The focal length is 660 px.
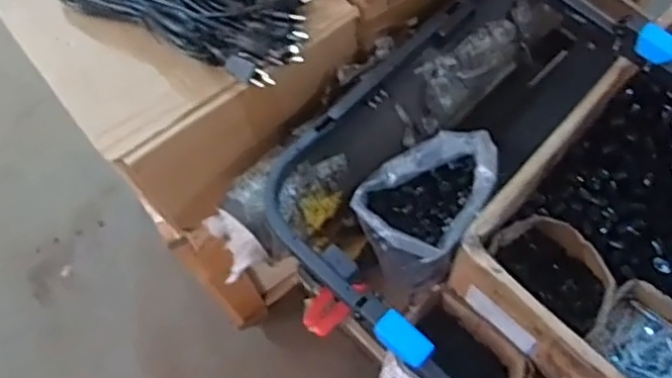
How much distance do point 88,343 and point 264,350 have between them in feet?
1.360

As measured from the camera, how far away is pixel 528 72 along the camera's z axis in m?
1.155

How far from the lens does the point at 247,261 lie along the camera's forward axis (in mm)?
798

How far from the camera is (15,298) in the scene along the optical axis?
1.688 meters

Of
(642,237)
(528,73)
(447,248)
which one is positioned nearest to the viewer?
(447,248)

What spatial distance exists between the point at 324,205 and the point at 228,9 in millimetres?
276

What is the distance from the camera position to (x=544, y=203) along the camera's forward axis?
0.889 meters

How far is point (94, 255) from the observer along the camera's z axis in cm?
170.4

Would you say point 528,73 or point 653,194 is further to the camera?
point 528,73

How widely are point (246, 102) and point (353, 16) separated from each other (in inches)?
6.81

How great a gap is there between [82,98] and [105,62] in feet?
0.174

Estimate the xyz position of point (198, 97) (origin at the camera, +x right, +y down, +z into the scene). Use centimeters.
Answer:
(-15.8, -10.9, 79.1)

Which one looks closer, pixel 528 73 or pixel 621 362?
pixel 621 362

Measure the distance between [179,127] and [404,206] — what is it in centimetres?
29.0

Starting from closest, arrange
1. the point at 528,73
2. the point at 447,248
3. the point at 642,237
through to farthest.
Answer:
the point at 447,248 < the point at 642,237 < the point at 528,73

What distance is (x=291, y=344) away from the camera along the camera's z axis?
1.572 m

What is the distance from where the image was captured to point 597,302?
0.842m

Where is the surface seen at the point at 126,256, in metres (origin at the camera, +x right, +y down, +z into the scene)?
(-0.500, 0.157, 1.697)

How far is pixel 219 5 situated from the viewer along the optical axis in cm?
84.0

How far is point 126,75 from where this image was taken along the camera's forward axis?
0.811 m

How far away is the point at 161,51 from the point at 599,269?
2.021 feet

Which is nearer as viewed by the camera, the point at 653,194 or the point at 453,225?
the point at 453,225

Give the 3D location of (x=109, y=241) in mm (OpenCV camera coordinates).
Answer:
(-545, 121, 1711)
